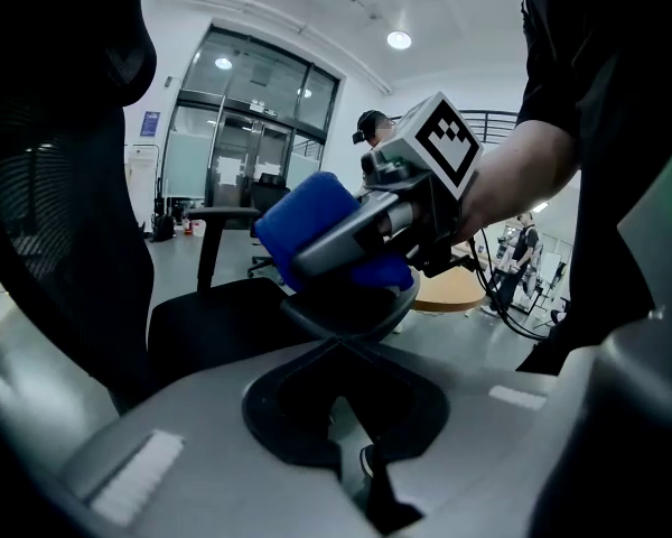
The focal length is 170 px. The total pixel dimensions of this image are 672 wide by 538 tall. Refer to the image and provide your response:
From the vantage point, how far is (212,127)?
7.009 ft

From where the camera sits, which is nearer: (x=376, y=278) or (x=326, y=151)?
(x=376, y=278)

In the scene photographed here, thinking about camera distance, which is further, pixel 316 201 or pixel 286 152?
pixel 286 152

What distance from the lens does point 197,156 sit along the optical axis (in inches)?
88.11

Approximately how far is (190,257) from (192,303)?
1.96m

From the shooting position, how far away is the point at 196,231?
8.028 ft

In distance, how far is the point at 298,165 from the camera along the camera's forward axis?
3579 millimetres

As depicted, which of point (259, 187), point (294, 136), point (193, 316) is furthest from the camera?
point (294, 136)

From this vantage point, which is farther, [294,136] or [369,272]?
[294,136]

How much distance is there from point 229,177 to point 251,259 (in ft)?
6.76

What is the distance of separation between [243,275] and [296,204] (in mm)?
1852

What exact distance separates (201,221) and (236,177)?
1.15 m

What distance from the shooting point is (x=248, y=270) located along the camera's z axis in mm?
1663

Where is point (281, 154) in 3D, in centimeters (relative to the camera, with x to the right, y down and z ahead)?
(-122.2, -253.4, 318.3)

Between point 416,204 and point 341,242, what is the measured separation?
0.07m

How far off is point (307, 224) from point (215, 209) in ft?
1.67

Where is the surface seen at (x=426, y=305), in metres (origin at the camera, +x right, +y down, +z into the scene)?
(0.193, 0.080, 0.335)

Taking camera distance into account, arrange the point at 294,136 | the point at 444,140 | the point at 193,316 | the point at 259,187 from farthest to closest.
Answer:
the point at 294,136, the point at 259,187, the point at 193,316, the point at 444,140

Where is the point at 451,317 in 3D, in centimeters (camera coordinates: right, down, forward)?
(129.1, 56.4, 164.5)

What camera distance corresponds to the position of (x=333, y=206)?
130mm

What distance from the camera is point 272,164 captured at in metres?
3.16

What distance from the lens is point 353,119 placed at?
3.43m

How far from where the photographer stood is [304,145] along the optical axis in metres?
3.45
